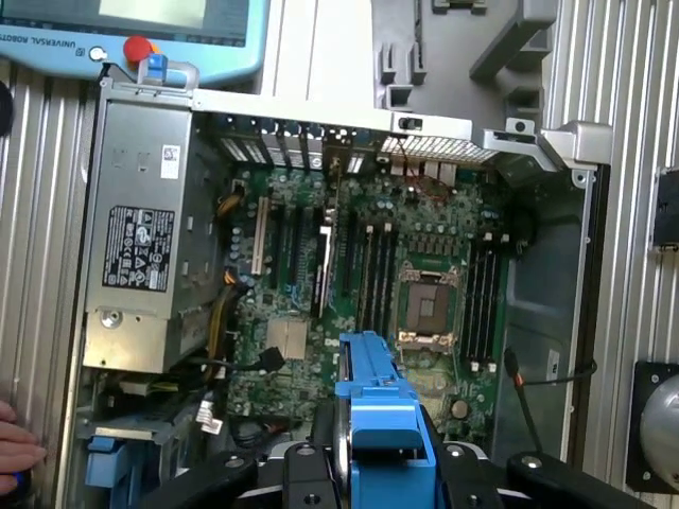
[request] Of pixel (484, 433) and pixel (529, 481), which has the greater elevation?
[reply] Pixel (529, 481).
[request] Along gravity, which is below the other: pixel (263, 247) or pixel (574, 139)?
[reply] Pixel (263, 247).
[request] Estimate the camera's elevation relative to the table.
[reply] About 0.502 metres.
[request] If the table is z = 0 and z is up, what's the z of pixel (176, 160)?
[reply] About 0.170 metres.
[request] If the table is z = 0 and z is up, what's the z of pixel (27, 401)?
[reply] About 0.000 metres.
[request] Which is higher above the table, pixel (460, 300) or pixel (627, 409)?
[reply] Pixel (460, 300).
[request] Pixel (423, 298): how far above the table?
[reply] About 0.024 metres.
